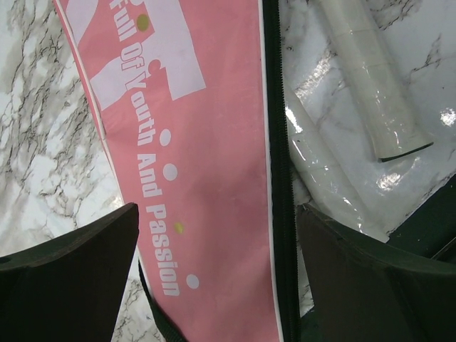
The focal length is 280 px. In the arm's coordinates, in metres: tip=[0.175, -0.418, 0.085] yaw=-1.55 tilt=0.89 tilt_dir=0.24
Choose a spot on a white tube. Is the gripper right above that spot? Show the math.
White tube: at (335, 195)
Where the gripper would land: (233, 202)
Gap right in the picture ≈ 0.063 m
Gap up in the picture ≈ 0.004 m
Picture right, in the arm's axes = (cos(yaw), sin(yaw)) = (cos(-1.55), sin(-1.55)) = (0.021, -1.000)
Picture up, in the arm's axes = (-sin(yaw), cos(yaw)) = (1.000, 0.021)
Move = gap right * picture right + gap up * picture up = 0.063 * (0.021, -1.000) + 0.004 * (1.000, 0.021) = (0.005, -0.063) m
Target = tip + move = (0.175, -0.418) + (0.005, -0.063) = (0.180, -0.481) m
Distance to move = sqrt(0.005^2 + (-0.063)^2) = 0.063 m
Lined up (within 0.02 m)? 0.063 >= 0.02, so no
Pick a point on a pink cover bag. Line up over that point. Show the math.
Pink cover bag: at (181, 76)
Where the gripper would land: (233, 202)
Gap right in the picture ≈ -0.035 m
Gap up in the picture ≈ 0.084 m
Picture right, in the arm's axes = (cos(yaw), sin(yaw)) = (cos(-1.55), sin(-1.55)) = (0.021, -1.000)
Picture up, in the arm's axes = (-sin(yaw), cos(yaw)) = (1.000, 0.021)
Move = gap right * picture right + gap up * picture up = -0.035 * (0.021, -1.000) + 0.084 * (1.000, 0.021) = (0.083, 0.037) m
Target = tip + move = (0.175, -0.418) + (0.083, 0.037) = (0.258, -0.381) m
Distance to move = sqrt(0.083^2 + 0.037^2) = 0.091 m
Lined up already (within 0.02 m)? 0.091 >= 0.02, so no
